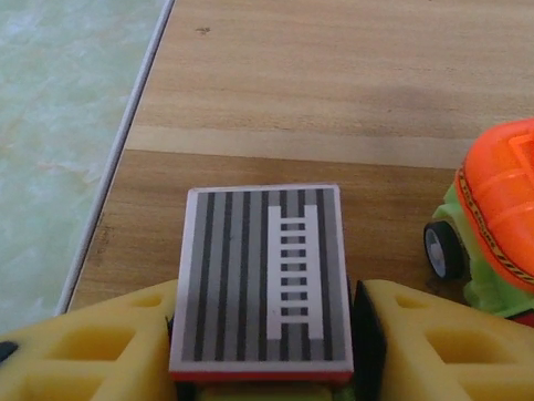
1. Using the camera on my hand, how far up or down is the small toy truck at pixel <531, 222> from where I point? In inches, please.
1.0 inches up
2. From the jaws, how far left or right is the small toy truck at pixel <531, 222>? In inches, please.
1.6 inches to the right
3. How far is the grey striped block from where the fingertips are? In inches, please.
1.2 inches
